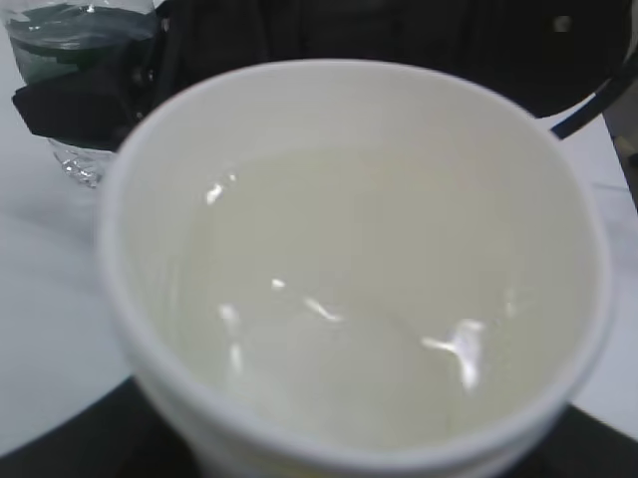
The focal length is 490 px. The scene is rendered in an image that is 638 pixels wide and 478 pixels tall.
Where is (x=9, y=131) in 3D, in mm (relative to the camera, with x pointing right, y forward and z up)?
(-222, 354, 65)

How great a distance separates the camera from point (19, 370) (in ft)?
0.710

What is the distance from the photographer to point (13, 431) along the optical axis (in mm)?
196

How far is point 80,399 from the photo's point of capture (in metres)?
0.209

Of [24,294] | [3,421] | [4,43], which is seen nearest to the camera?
[3,421]

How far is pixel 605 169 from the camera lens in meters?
0.378

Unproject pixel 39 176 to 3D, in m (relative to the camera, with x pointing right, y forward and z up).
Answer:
(-0.181, 0.320, 0.030)

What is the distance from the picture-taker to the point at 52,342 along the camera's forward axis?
229 millimetres

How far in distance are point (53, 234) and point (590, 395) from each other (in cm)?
29.3

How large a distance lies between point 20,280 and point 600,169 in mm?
394

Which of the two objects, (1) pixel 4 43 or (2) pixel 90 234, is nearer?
(2) pixel 90 234

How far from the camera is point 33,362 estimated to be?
0.220 meters

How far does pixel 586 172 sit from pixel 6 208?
1.304ft

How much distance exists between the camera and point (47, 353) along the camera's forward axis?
224 mm

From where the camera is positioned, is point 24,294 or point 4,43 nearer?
point 24,294

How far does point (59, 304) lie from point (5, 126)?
0.608 ft

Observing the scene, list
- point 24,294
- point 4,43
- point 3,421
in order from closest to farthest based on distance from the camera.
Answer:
point 3,421 < point 24,294 < point 4,43

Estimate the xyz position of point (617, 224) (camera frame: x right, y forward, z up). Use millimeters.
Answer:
(199, 330, -1)

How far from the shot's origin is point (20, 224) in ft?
0.936

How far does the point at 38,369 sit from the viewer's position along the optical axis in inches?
8.57

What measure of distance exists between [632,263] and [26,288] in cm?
34.3

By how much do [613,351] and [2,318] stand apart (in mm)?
302

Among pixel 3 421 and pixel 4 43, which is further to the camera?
pixel 4 43
